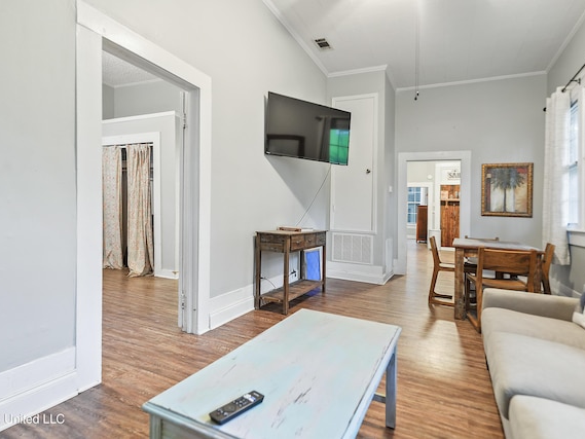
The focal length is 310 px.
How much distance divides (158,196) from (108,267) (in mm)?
1642

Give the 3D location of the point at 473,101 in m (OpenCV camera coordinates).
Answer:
(3.08, -2.01, 5.21)

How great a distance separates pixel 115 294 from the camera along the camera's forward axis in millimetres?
3897

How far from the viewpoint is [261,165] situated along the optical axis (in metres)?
3.55

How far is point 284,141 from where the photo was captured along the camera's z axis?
145 inches

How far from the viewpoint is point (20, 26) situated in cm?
157

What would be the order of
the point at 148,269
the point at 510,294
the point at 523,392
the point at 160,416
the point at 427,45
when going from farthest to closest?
the point at 148,269
the point at 427,45
the point at 510,294
the point at 523,392
the point at 160,416

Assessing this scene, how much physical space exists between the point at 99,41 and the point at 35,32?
33cm

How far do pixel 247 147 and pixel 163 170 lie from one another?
2285 millimetres

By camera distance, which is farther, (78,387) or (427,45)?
(427,45)

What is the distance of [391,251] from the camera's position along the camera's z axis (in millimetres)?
5344

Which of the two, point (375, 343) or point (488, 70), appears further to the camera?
point (488, 70)

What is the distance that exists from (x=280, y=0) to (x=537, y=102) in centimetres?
427

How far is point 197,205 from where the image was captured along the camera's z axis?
2695 mm

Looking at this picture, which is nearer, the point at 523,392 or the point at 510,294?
the point at 523,392

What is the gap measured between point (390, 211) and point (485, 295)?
329cm

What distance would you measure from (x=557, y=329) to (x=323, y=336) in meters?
1.38

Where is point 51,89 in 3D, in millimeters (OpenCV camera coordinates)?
(-1262, -681, 1694)

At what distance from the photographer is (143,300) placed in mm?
3664

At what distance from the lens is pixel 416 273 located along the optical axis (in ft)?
18.2

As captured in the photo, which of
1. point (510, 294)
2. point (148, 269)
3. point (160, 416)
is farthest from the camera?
point (148, 269)

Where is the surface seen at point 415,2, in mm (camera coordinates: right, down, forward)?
(1334, -2338, 3329)

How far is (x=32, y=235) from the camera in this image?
163 centimetres
